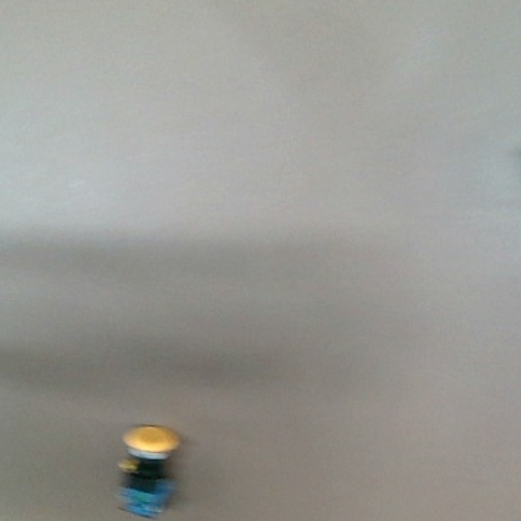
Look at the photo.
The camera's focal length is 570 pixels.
Question: Not the length, the width: how wide is the button at (x=146, y=471)? A rough figure will do. Tell me briefly.
Answer: That'd be about 51 mm.

Question: Give me a length estimate for the button at (x=146, y=471). A rough figure will do. Tell me briefly.
Answer: Somewhere around 86 mm.

Question: Compute the depth of the button at (x=146, y=471) in camera coordinates. A rough figure will do. Tell me briefly.
Answer: That's 516 mm.

